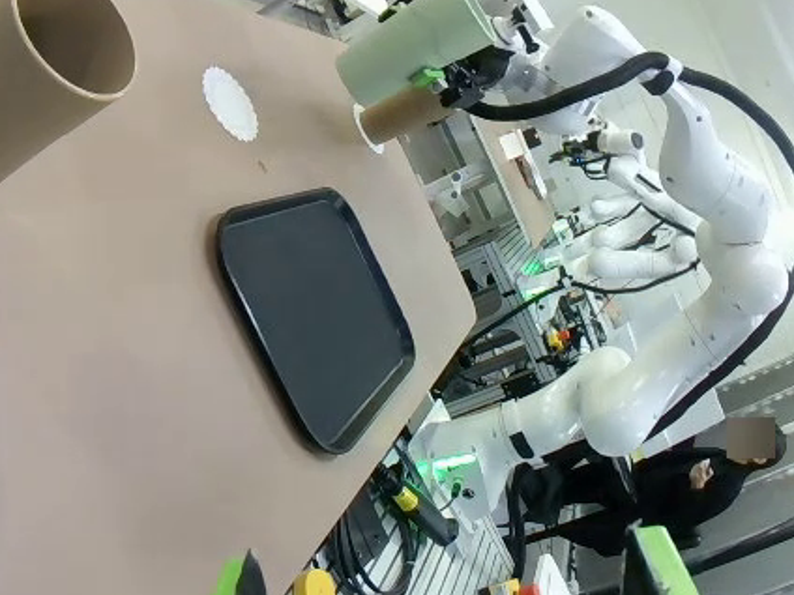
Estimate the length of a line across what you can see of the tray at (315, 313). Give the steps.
Actual size ≈ 26.5 cm
Edges: (266, 201), (371, 420)
Size in pixels = √((371 - 266)² + (420 - 201)²) = 243 px
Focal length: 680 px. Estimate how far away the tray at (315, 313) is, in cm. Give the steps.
Distance = focal length × actual size / size in pixels = 680 × 26.5 / 243 = 74.2 cm
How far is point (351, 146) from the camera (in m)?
1.030
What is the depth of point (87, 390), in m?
0.406
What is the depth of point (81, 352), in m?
0.413
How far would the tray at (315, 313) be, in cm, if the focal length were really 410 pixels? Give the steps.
Distance = focal length × actual size / size in pixels = 410 × 26.5 / 243 = 44.7 cm
